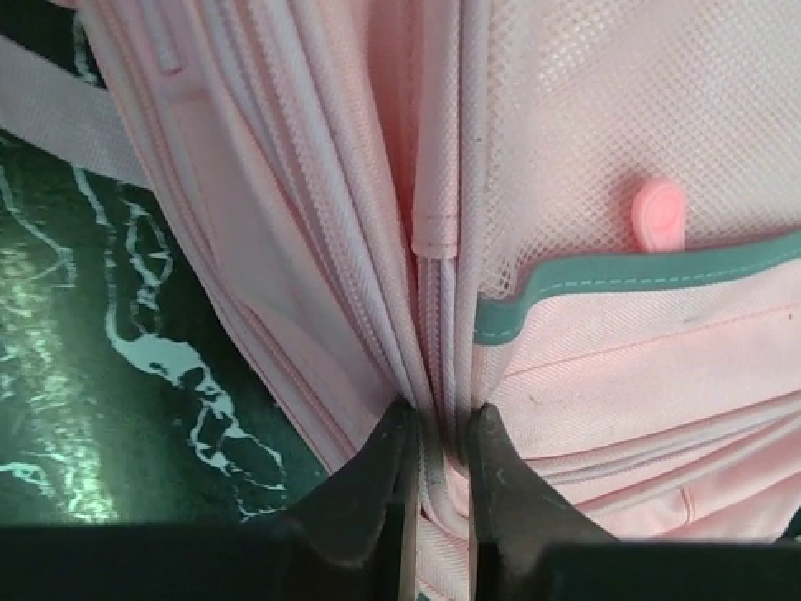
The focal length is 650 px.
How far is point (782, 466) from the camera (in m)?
0.23
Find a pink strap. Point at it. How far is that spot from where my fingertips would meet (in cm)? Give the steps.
Where the fingertips would meet: at (441, 416), depth: about 14.9 cm
Pink strap: at (4, 80), depth: about 18.7 cm
Forward = object depth - fingertip depth = 18.7 - 14.9 = 3.8 cm
Right of the fingertips: about -12.9 cm
Down from the fingertips: about -9.4 cm
Straight-line distance = sqrt(forward^2 + right^2 + down^2) = sqrt(3.8^2 + (-12.9)^2 + (-9.4)^2) = 16.4 cm
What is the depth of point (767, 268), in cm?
17.3
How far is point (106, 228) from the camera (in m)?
0.21
